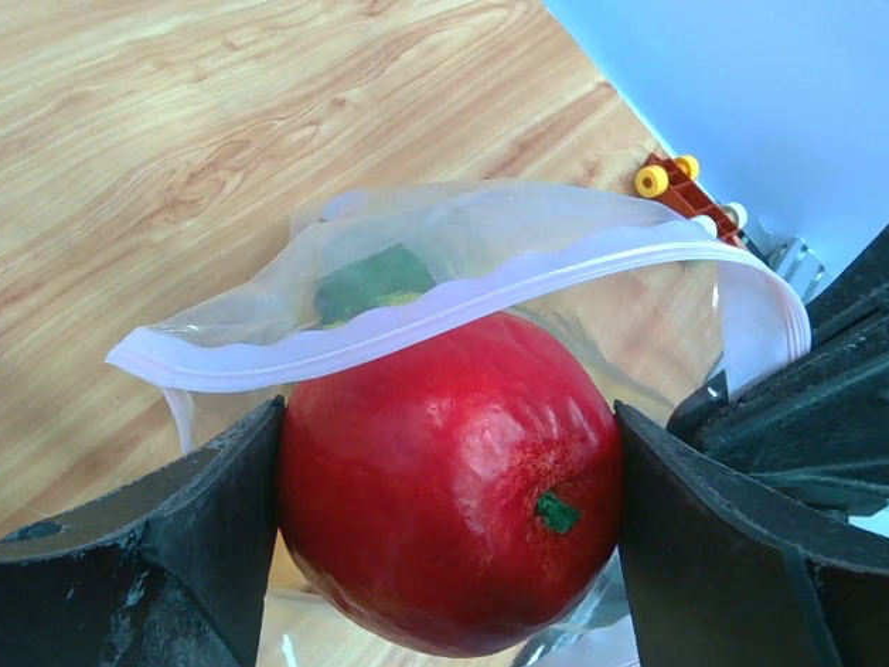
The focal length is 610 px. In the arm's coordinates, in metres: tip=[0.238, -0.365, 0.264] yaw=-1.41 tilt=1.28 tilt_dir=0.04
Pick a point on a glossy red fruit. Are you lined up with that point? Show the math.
Glossy red fruit: pixel (449, 466)
Spot straight below the gripper: (452, 417)
Error right in the image ≈ -0.015 m
Error up in the image ≈ -0.019 m
Image right, in the arm's axes = (cos(yaw), sin(yaw)) = (cos(-1.41), sin(-1.41)) = (0.160, -0.987)
Image up, in the arm's axes = (-sin(yaw), cos(yaw)) = (0.987, 0.160)
Move = error right × image right + error up × image up = -0.015 × (0.160, -0.987) + (-0.019) × (0.987, 0.160) = (-0.021, 0.012) m
Goal = tip + move = (0.238, -0.365) + (-0.021, 0.012) = (0.217, -0.353) m
Distance to move = √((-0.021)² + 0.012²) = 0.024 m
Lined up (within 0.02 m)? 0.024 ≥ 0.02, so no
